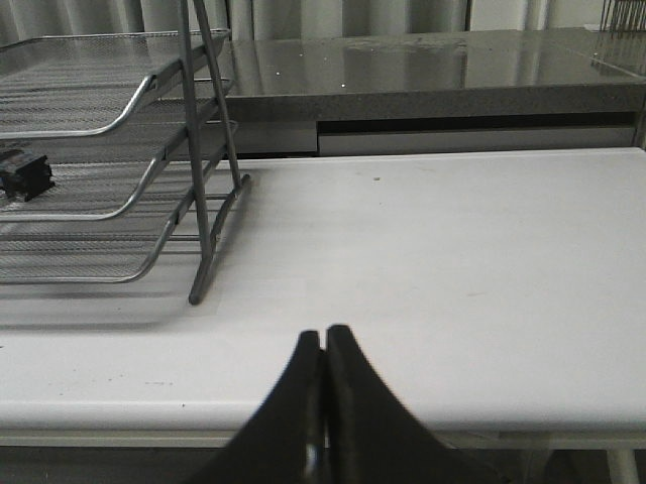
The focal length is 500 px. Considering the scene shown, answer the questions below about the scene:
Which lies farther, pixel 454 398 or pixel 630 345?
pixel 630 345

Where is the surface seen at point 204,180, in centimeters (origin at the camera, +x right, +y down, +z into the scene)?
(-10.9, -4.6, 46.8)

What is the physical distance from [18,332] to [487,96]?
61.4cm

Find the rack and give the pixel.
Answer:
(120,110)

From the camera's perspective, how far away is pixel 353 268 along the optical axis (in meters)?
0.479

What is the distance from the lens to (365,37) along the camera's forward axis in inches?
47.04

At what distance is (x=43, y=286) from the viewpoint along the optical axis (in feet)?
1.549

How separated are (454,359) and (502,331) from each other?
0.171ft

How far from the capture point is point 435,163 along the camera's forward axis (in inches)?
27.70

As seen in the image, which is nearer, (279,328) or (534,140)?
(279,328)

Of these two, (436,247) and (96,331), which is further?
(436,247)

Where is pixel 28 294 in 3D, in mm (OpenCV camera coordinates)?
(-268, 60, 462)

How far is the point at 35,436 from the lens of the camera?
1.151 feet

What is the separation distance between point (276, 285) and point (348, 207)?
0.582ft

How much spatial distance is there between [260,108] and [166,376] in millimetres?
451

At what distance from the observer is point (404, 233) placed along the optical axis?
0.536m

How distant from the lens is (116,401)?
34.7cm

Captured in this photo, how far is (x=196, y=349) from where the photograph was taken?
0.389 metres
